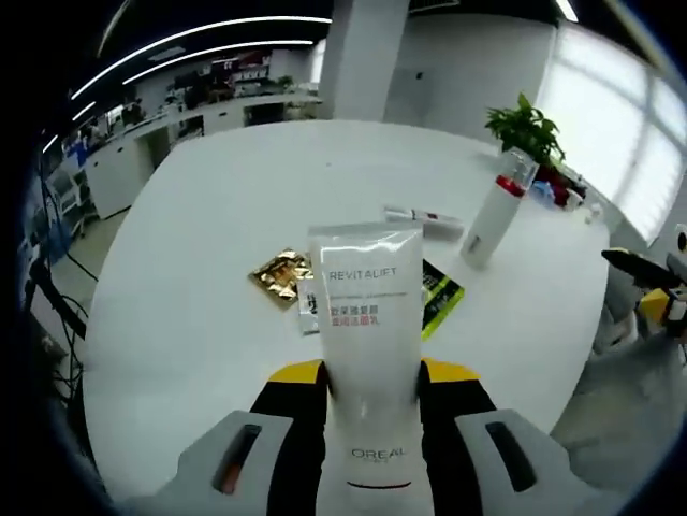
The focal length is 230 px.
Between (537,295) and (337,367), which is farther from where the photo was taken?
(537,295)

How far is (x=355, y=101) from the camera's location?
2.189 metres

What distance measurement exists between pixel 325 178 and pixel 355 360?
0.392 m

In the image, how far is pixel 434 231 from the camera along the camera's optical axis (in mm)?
319

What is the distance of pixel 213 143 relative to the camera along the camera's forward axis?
1.837 feet

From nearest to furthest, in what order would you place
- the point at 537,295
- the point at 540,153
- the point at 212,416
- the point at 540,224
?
the point at 212,416
the point at 537,295
the point at 540,224
the point at 540,153

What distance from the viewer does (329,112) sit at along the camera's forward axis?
7.287 ft

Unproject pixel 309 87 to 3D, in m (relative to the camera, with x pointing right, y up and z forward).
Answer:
(-1.157, 3.610, 3.490)

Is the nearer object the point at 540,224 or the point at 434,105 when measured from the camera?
the point at 540,224

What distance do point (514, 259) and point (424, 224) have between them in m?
0.182

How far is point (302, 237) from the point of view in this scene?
28.5cm

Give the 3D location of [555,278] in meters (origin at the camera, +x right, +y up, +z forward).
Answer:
(0.357, -0.026, 0.319)

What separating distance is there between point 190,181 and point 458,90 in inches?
112.24

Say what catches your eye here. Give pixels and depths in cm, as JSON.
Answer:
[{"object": "green-and-white packet", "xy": [436, 292], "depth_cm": 25.0}, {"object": "white tube", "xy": [363, 321], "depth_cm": 8.4}, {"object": "red collar", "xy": [510, 186], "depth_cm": 21.4}, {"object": "gold sachet", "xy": [279, 275], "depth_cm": 23.3}, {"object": "round white table", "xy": [215, 238], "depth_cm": 25.9}]

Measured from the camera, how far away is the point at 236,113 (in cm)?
144.7

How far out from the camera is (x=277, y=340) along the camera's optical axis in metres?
0.184

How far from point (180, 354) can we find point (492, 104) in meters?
2.826

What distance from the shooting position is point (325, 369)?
9.9cm
